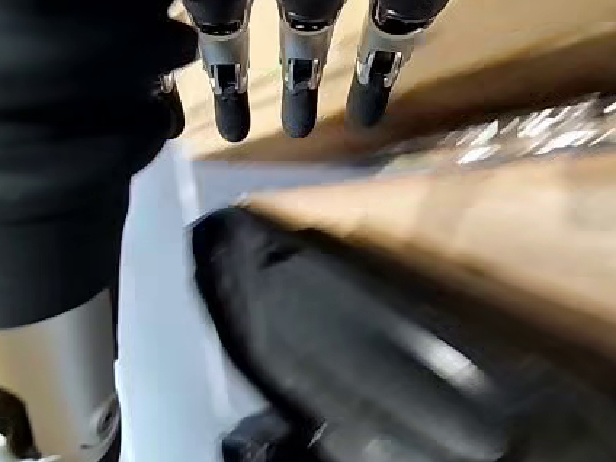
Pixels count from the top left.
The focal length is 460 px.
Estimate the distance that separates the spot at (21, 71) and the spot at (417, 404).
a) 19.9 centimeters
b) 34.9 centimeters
a
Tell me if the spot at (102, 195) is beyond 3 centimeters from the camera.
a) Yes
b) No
a
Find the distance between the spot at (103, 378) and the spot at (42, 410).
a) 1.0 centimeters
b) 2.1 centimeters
a
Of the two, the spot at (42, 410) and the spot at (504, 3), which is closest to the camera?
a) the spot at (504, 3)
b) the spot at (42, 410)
b
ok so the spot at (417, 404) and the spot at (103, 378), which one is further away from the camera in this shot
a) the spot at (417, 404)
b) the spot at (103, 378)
a
